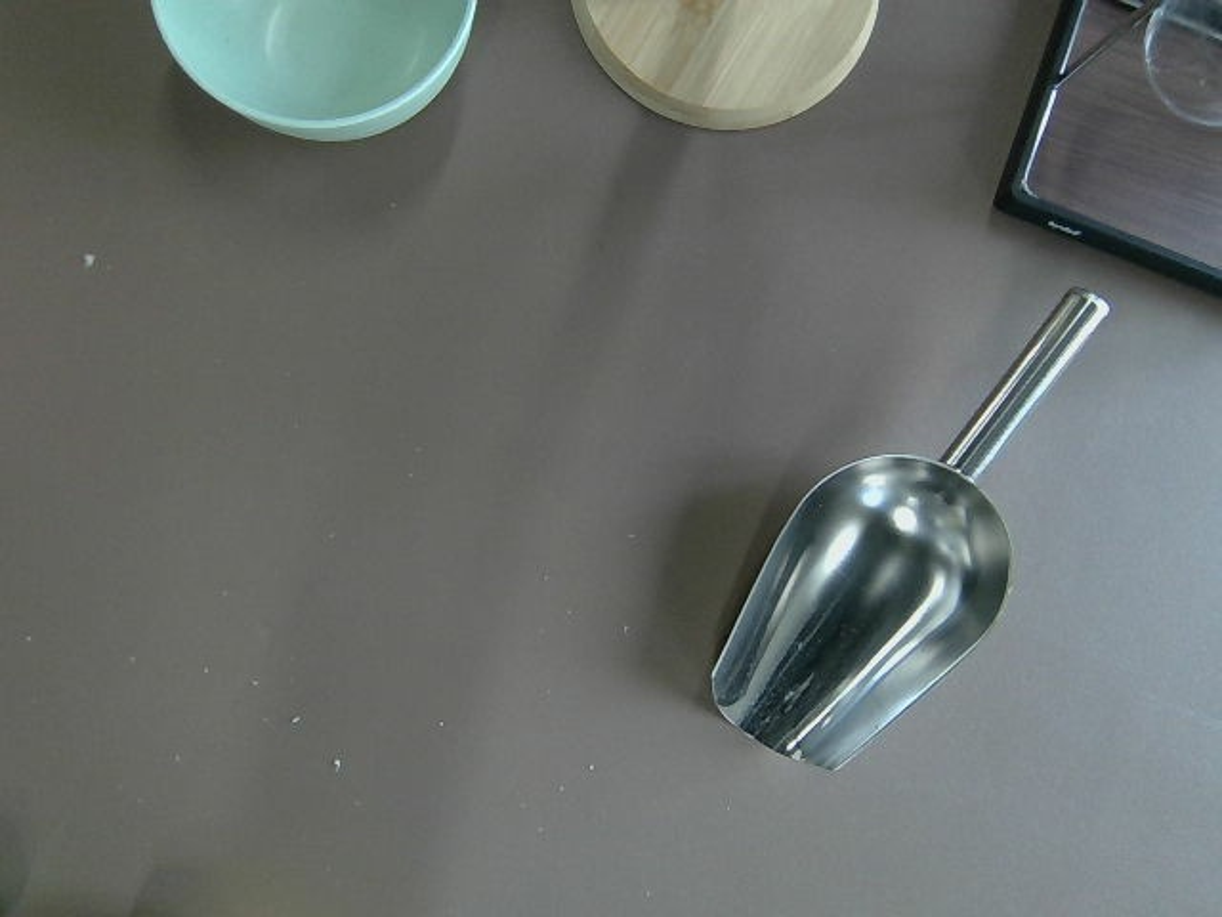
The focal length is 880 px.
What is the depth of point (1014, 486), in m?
0.417
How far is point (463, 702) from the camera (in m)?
0.397
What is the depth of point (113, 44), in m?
0.412
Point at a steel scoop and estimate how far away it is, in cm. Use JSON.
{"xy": [860, 614], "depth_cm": 38.7}
